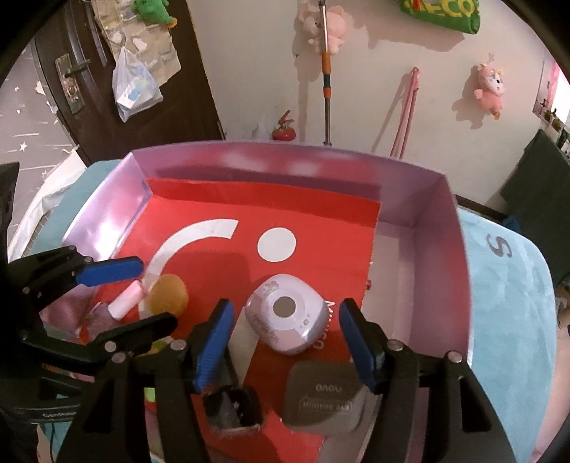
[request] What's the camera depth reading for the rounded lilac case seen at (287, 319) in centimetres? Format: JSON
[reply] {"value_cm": 12.2}
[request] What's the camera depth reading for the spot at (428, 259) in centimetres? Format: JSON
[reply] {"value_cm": 13.2}
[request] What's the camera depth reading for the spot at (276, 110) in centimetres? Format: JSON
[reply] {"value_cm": 101.7}
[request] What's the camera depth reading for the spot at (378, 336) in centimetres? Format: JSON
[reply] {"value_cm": 8.3}
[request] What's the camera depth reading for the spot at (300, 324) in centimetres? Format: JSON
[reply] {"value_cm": 12.0}
